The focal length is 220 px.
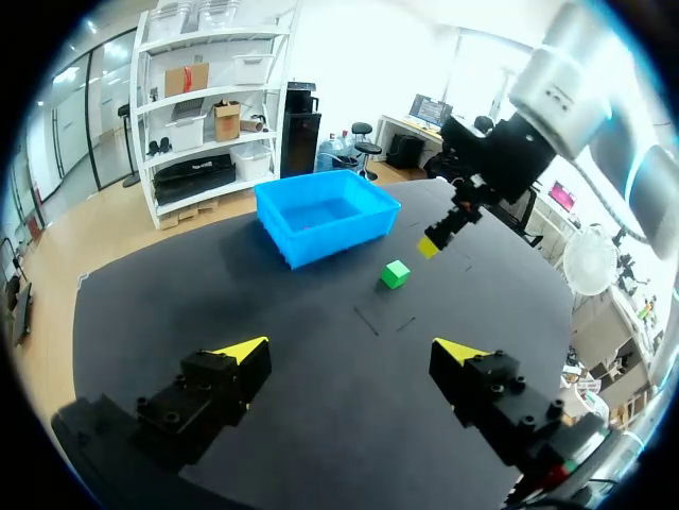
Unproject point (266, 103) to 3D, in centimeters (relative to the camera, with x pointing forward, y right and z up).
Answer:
(155.2, -74.6, 140.9)

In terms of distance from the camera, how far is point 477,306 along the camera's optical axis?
351mm

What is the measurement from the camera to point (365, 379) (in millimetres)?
234

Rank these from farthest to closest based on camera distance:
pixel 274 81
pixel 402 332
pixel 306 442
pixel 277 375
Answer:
pixel 274 81, pixel 402 332, pixel 277 375, pixel 306 442

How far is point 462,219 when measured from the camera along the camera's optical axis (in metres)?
0.201

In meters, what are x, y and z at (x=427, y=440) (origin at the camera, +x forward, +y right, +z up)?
(0.185, 0.090, -0.209)

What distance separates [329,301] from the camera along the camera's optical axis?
0.309 metres

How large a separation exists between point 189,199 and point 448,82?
11.684 ft

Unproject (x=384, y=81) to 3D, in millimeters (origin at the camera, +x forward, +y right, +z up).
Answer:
(2017, 418, 2133)

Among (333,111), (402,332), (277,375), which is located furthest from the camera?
(333,111)

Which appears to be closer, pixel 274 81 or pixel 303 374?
pixel 303 374

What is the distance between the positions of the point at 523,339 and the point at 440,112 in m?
2.940

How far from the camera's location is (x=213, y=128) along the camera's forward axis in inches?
48.42

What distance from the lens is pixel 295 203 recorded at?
442mm

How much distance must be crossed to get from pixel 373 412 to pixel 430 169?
1.969 m

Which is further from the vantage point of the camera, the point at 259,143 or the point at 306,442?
the point at 259,143

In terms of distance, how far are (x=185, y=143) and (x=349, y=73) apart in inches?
70.25

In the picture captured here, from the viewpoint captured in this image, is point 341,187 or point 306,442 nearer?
point 306,442

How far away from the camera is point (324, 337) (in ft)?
0.875

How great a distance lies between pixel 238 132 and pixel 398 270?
1544mm

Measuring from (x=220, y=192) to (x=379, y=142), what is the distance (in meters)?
2.054

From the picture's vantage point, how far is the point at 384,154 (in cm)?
279.3

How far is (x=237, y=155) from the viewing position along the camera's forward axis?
4.975 ft
